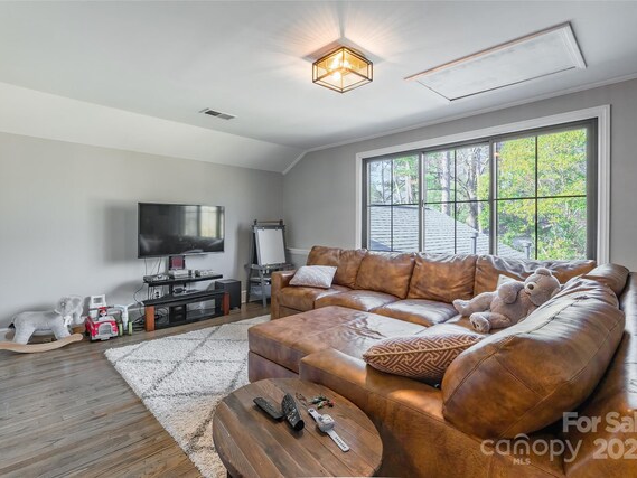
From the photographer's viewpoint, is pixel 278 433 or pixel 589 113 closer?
pixel 278 433

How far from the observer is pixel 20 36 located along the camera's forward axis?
2.19 metres

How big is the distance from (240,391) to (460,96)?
123 inches

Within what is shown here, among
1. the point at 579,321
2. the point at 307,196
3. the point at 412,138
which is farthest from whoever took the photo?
the point at 307,196

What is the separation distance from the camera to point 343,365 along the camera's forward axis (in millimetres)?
1435

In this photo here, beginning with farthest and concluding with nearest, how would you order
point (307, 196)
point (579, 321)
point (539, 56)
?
point (307, 196), point (539, 56), point (579, 321)

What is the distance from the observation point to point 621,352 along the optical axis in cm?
104

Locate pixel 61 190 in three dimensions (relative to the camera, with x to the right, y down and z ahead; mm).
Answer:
(-2933, -548, 3861)

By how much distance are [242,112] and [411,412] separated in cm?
340

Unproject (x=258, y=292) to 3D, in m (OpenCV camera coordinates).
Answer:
(-0.98, 0.87, 5.49)

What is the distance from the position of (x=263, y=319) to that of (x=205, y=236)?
1451 mm

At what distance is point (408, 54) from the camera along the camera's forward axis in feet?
7.85

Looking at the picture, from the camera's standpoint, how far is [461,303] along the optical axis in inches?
111

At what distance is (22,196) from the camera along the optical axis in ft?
11.9

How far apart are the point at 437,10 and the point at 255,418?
2245mm

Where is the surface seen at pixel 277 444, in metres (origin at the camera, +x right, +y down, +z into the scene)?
(-0.13, 0.64, 1.05)

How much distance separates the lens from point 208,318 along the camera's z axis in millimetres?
4461

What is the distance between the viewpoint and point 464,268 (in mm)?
3264

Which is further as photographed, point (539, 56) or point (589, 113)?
point (589, 113)

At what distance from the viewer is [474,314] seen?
8.20ft

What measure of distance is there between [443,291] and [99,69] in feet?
11.5

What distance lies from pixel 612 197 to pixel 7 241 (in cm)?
580

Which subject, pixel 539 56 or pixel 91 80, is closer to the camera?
pixel 539 56
